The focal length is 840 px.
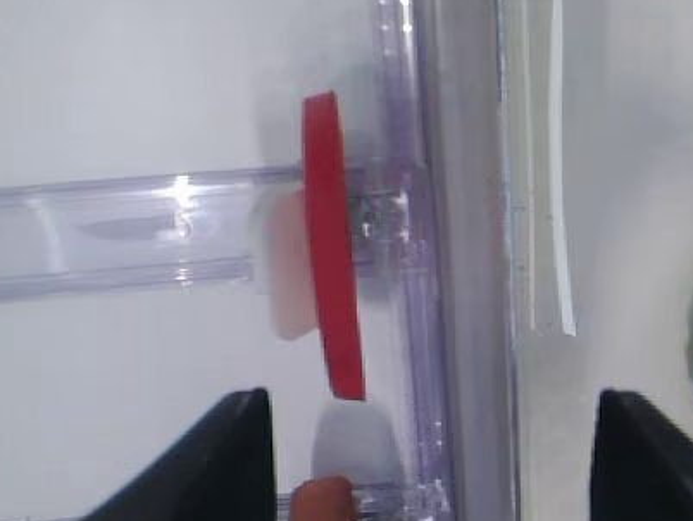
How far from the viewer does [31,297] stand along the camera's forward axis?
274 millimetres

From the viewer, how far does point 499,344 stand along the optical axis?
0.920 feet

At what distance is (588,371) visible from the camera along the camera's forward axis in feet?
0.936

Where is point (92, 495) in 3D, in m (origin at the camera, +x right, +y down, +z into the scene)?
(-0.084, 0.078, 0.297)

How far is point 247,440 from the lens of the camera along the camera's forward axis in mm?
105

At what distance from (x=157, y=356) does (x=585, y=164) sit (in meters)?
0.150

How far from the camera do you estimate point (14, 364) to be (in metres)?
0.282

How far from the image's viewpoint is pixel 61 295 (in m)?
0.274

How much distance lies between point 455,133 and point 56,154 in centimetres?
11.9

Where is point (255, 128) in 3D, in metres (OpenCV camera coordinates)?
(-0.027, -0.040, 0.258)

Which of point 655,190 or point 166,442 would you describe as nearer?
point 655,190

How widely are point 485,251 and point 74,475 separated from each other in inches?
6.09

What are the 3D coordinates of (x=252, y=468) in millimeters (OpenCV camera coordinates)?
(-11, 26, 107)

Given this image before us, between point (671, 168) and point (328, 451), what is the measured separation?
149 millimetres

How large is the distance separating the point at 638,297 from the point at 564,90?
0.075m

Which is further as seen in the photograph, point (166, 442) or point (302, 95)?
point (166, 442)

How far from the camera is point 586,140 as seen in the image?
25.9 centimetres

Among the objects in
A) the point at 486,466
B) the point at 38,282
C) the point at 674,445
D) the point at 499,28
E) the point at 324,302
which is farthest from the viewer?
the point at 486,466

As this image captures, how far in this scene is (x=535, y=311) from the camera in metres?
0.278

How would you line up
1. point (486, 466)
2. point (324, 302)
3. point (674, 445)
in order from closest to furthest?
point (674, 445)
point (324, 302)
point (486, 466)

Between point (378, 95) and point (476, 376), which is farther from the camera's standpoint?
point (476, 376)

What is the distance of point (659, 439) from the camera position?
0.098m

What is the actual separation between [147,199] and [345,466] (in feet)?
0.372
